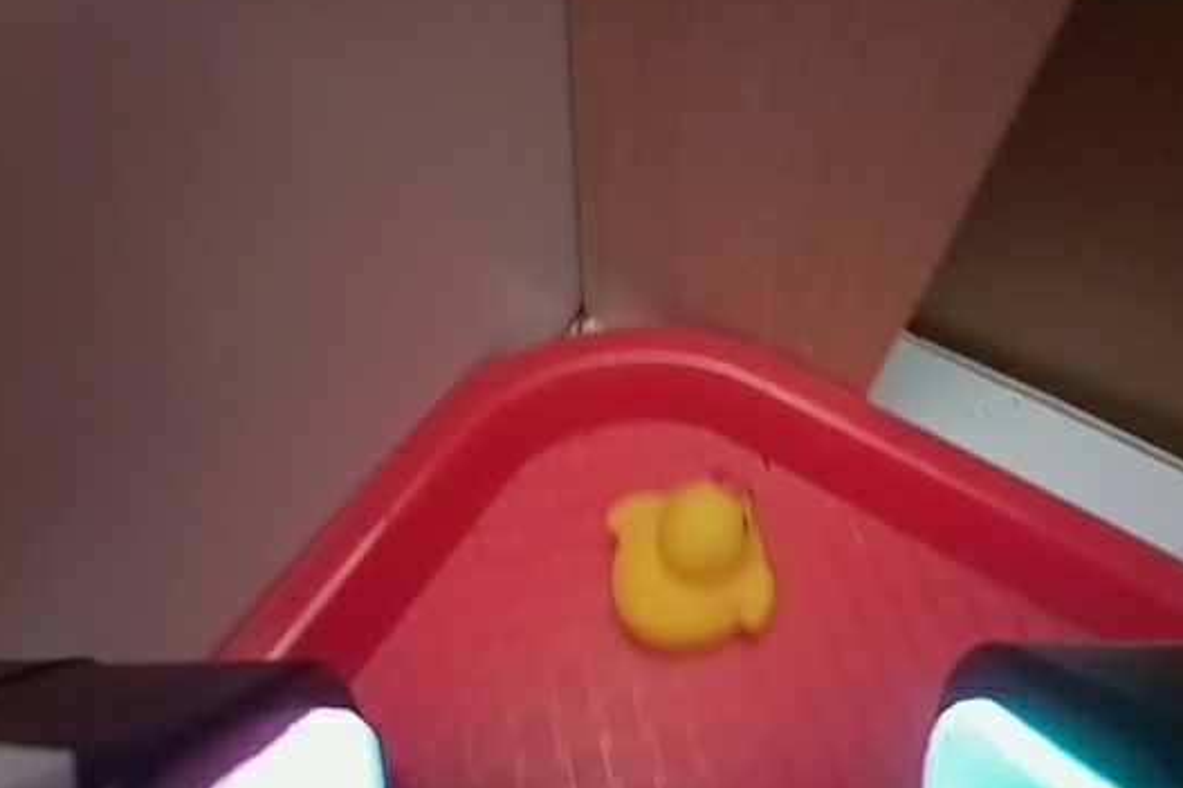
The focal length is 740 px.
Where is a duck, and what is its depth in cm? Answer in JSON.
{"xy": [688, 564], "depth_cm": 14.3}
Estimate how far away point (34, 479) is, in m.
0.097
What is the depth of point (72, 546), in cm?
10.5
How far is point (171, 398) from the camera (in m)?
0.110
